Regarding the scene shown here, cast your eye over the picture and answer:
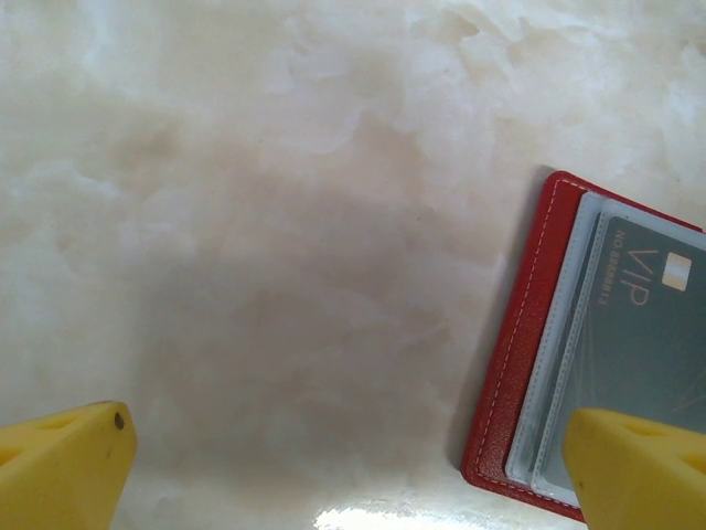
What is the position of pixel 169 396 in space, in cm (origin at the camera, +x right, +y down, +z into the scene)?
(-5.2, 3.8, 12.8)

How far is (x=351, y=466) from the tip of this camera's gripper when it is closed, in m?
0.045

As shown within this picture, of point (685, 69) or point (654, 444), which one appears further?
point (685, 69)

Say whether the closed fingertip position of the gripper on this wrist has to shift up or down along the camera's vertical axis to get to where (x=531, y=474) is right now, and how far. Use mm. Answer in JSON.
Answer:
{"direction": "down", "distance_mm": 26}

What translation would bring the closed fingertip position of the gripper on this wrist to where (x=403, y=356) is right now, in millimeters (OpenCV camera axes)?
(17, -7, 43)

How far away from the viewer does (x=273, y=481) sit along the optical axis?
12.8 cm

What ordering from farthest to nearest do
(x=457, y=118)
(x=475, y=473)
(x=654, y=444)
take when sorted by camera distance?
(x=457, y=118)
(x=475, y=473)
(x=654, y=444)

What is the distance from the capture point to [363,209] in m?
0.141

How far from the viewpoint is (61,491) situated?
72 mm

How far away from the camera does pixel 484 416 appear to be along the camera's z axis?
0.428ft

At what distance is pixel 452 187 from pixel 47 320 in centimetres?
13.2

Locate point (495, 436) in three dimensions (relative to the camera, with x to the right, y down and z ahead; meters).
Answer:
(0.045, 0.050, 0.129)

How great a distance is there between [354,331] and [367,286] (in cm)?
1.5

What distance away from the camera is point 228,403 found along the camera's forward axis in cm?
13.0

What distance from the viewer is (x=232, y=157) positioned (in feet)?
0.456

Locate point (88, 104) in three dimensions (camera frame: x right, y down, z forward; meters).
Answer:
(-0.082, -0.052, 0.136)

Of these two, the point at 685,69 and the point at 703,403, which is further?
the point at 685,69

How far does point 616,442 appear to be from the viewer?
0.077 meters

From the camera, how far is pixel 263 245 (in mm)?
136

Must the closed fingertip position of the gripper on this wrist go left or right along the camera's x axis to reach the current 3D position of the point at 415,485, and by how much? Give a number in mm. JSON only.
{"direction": "right", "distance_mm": 20}

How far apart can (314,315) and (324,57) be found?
0.283 feet

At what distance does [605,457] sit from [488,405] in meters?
0.051

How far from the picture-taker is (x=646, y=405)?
0.132 metres

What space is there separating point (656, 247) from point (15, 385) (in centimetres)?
20.1

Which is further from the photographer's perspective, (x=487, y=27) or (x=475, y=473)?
(x=487, y=27)

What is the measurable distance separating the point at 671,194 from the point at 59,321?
0.207 meters

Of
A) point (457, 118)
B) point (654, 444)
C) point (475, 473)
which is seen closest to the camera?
point (654, 444)
